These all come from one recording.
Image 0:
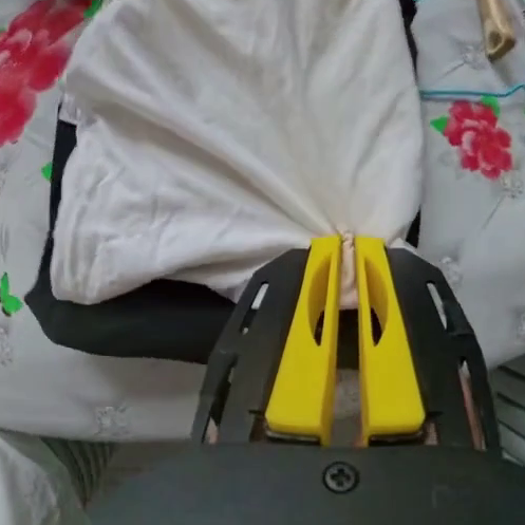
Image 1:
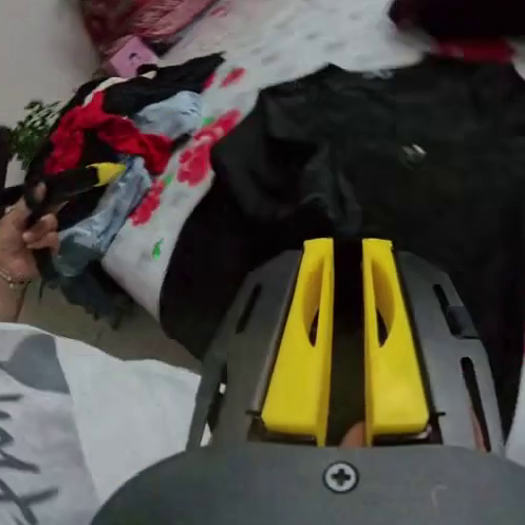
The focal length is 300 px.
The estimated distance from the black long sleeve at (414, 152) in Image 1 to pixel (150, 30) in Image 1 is 185 cm.
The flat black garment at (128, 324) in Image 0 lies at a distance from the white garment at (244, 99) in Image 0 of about 17 cm.
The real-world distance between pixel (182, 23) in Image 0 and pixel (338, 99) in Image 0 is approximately 14 cm.
